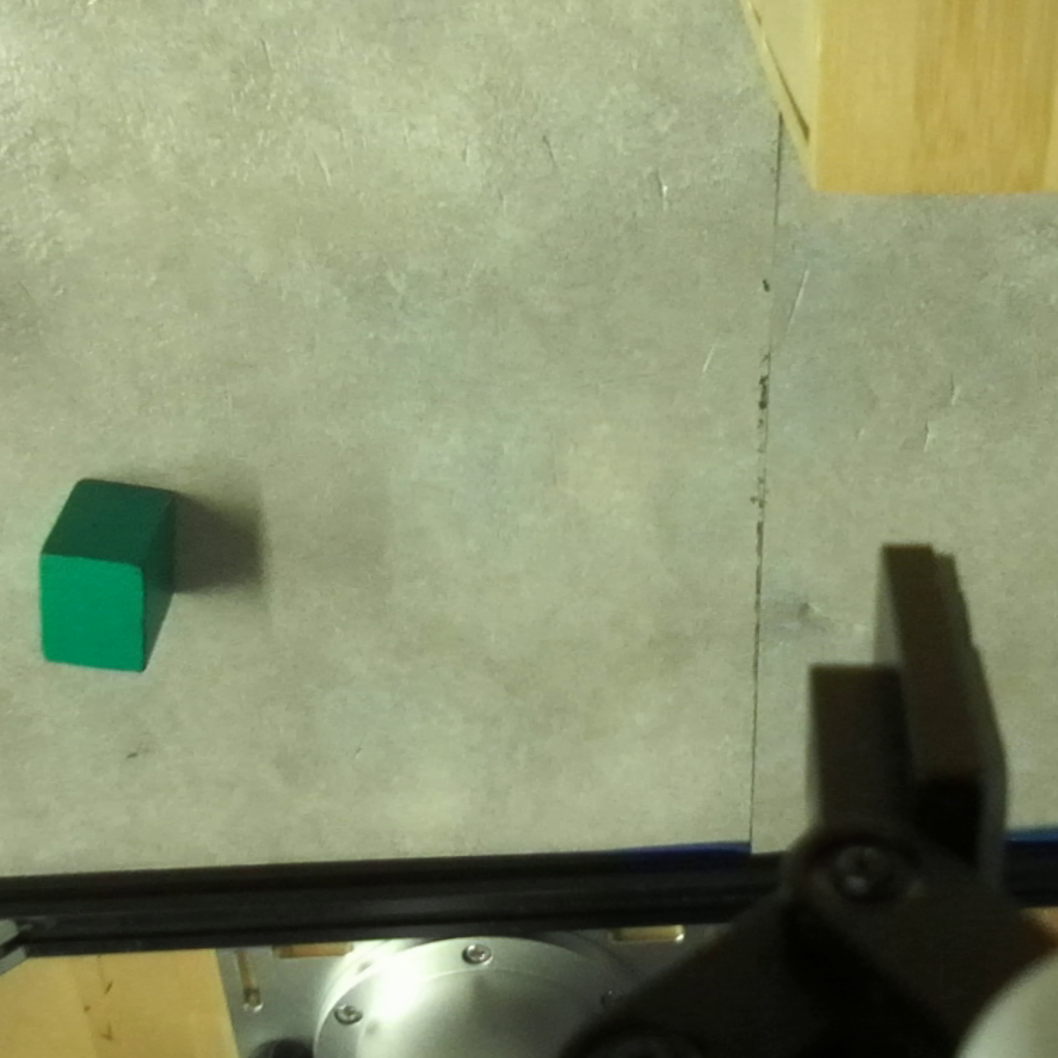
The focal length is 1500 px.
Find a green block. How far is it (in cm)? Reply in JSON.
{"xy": [112, 532], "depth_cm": 41.4}
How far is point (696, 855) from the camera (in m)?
0.530
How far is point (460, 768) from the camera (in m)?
0.502
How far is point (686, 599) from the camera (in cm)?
47.3
